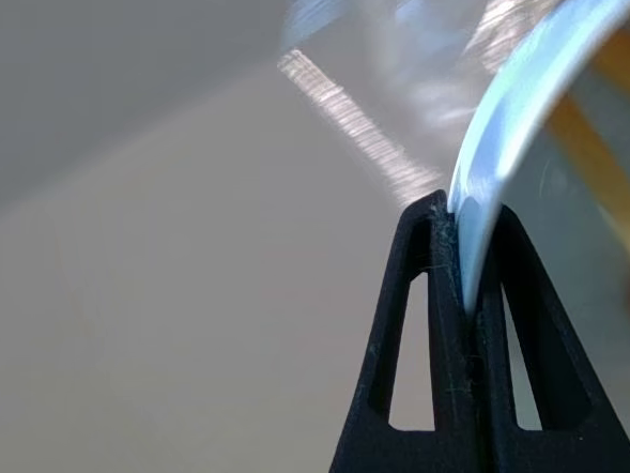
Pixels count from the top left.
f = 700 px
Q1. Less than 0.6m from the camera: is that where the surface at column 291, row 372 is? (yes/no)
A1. Yes

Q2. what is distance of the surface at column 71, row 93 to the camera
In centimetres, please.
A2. 26.4cm

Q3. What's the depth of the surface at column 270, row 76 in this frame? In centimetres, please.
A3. 30.2cm

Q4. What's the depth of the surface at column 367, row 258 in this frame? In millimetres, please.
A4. 300mm

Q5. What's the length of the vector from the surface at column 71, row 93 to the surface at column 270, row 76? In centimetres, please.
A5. 8.0cm

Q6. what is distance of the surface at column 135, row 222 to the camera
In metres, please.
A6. 0.262m

